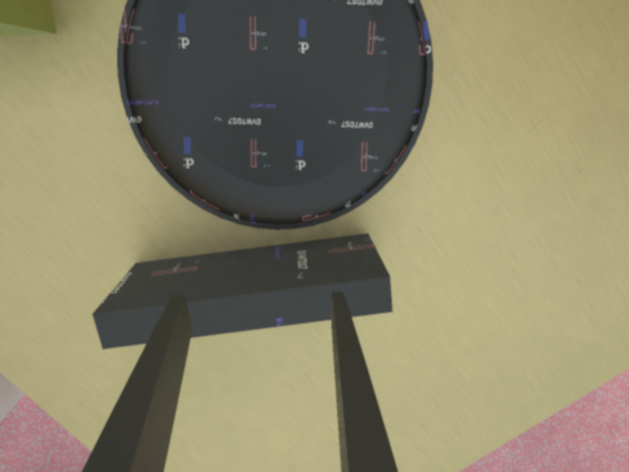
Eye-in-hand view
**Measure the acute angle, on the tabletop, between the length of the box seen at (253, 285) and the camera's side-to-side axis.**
7 deg

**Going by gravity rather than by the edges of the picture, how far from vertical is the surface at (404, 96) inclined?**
65 deg

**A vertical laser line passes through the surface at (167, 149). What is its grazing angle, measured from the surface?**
60 deg

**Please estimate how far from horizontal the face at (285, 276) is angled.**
90 deg

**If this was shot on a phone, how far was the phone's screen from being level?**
18 deg

